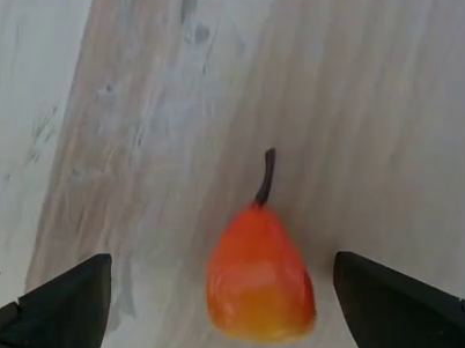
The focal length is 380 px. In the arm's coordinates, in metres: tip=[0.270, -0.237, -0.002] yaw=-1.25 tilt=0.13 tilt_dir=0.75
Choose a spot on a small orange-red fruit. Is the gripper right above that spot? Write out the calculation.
Small orange-red fruit: pixel (258, 276)
Where the gripper would land: (221, 265)
Error right in the picture ≈ 0.008 m
Error up in the picture ≈ 0.006 m (as if seen from straight overhead; perspective puts the point's pixel below the landing spot)
Picture right, in the arm's axes = (cos(yaw), sin(yaw)) = (cos(-1.25), sin(-1.25)) = (0.315, -0.949)
Picture up, in the arm's axes = (-sin(yaw), cos(yaw)) = (0.949, 0.315)
Move = error right · picture right + error up · picture up = 0.008 · (0.315, -0.949) + 0.006 · (0.949, 0.315) = (0.008, -0.006) m
New position = tip + move = (0.270, -0.237) + (0.008, -0.006) = (0.278, -0.243) m
Length of the move = √(0.008² + (-0.006)²) = 0.010 m
Lined up (within 0.02 m)? 0.010 < 0.02, so yes
